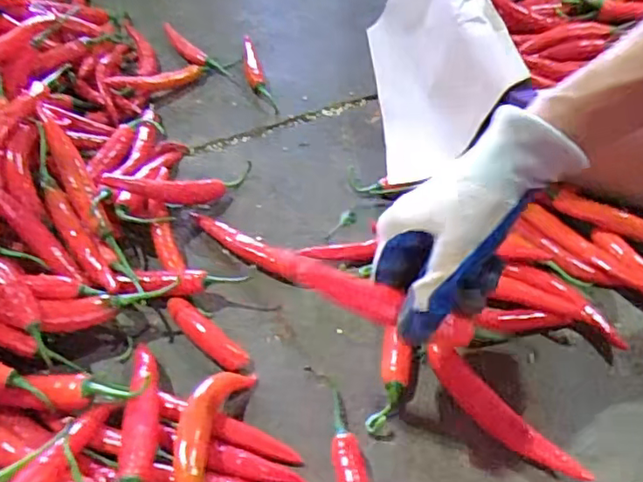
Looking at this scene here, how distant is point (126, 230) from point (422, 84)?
0.316 meters

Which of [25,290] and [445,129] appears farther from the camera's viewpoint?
[445,129]

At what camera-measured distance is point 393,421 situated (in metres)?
0.433

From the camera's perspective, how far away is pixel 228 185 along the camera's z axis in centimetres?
58.1

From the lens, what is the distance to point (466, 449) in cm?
42.5

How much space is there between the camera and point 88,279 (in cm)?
48.2

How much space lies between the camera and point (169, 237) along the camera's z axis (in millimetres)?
514

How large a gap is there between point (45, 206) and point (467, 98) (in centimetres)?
36.9

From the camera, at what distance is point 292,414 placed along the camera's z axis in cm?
44.4

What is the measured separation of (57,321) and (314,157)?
290mm

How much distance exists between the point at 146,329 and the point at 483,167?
0.979 ft

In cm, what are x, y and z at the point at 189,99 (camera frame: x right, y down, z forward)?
(-14.9, -16.0, 67.5)

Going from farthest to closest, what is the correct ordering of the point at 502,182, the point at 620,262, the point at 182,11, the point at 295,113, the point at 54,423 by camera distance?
the point at 182,11 → the point at 295,113 → the point at 620,262 → the point at 54,423 → the point at 502,182

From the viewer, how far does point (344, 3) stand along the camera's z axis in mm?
799

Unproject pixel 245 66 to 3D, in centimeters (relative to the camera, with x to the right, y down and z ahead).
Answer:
(-8.8, -20.1, 68.5)

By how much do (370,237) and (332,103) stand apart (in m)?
0.204

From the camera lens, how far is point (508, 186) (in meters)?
0.331

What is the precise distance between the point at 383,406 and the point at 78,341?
24.1cm

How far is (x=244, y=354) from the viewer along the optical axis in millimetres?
460

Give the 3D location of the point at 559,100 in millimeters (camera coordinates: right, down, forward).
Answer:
(134, -79, 332)

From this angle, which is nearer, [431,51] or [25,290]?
[25,290]

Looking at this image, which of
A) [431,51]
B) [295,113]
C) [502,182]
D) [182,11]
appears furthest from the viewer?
[182,11]
